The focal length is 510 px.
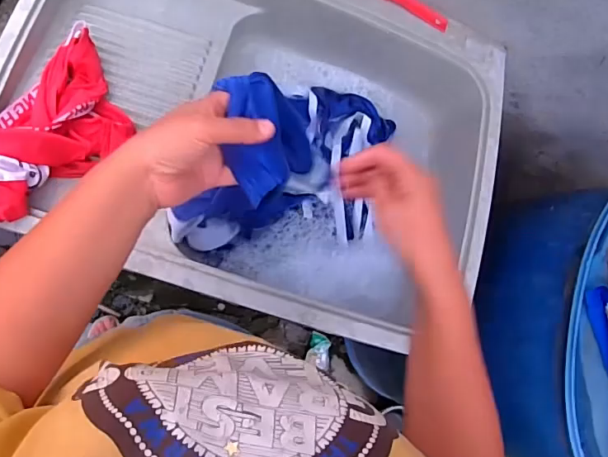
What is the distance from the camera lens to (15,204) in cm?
53.9

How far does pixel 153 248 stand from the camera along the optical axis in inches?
25.34

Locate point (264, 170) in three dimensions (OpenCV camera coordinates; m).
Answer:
(-0.035, -0.053, 0.459)

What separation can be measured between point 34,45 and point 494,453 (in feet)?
2.508

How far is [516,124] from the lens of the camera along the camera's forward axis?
1.027 meters

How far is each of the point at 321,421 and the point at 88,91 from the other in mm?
558

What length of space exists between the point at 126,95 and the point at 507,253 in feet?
2.257

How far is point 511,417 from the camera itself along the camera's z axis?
837mm

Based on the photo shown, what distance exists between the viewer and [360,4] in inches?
29.94

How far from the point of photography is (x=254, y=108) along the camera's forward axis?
0.457 meters

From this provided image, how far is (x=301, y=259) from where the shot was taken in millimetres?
839

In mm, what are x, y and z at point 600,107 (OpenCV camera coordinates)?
(631, -242, 907)

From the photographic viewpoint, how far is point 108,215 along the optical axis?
0.367m

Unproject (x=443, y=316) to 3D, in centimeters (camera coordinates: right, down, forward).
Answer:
(12.7, 7.7, 44.0)

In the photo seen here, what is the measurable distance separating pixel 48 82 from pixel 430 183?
520mm

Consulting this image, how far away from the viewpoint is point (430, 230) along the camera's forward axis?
448 mm
